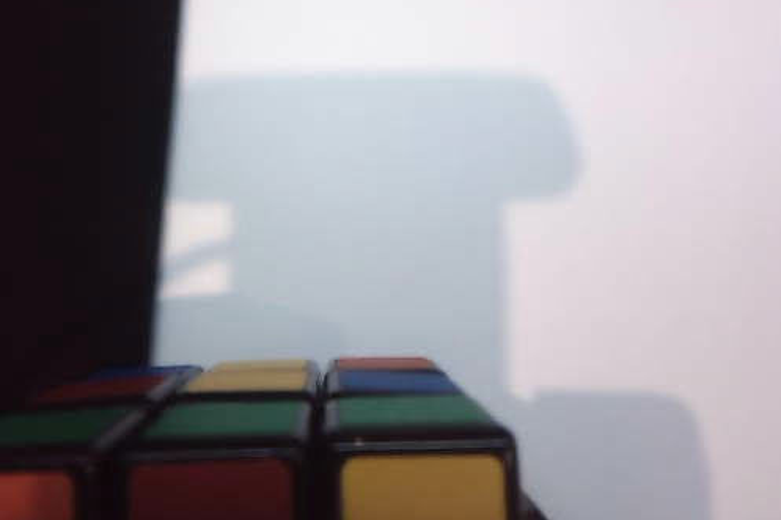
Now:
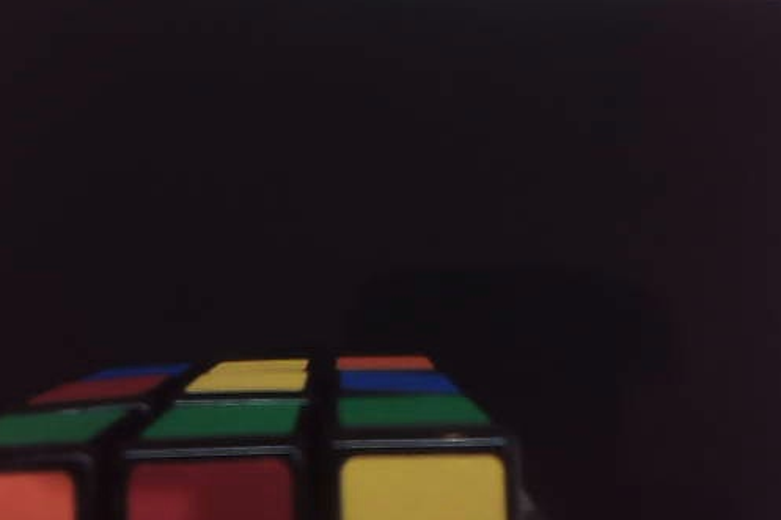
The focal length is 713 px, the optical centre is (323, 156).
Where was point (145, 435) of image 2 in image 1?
on the gripper
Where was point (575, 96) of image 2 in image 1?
out of view
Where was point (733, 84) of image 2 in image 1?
out of view
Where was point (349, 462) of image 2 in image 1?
moved
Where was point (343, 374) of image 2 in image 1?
on the gripper
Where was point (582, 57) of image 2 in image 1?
out of view
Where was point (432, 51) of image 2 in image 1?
out of view
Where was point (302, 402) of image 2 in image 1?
on the gripper
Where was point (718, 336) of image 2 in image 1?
out of view
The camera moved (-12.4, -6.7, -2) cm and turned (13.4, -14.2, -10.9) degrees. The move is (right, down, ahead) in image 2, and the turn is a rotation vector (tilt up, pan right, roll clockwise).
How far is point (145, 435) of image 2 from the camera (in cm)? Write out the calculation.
In image 1: it moves with the camera, so can't triangulate
Depth by eye ≈ 7.4 cm
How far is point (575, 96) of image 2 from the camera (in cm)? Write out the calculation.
In image 1: out of view, so can't triangulate
Depth by eye ≈ 22.9 cm
